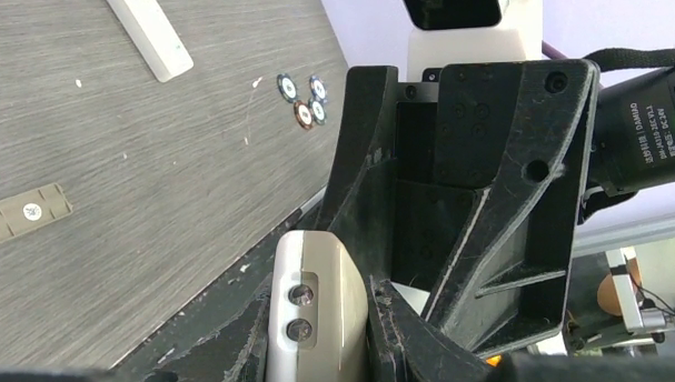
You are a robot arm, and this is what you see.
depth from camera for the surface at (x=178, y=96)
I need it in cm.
The depth is 45.7 cm.
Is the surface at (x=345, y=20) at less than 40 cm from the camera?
No
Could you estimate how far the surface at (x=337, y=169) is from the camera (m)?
Estimated at 0.196 m.
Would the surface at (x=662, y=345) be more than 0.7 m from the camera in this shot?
Yes
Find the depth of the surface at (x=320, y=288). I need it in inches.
About 3.9 in.
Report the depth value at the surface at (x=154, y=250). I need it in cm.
About 38.2 cm from the camera.
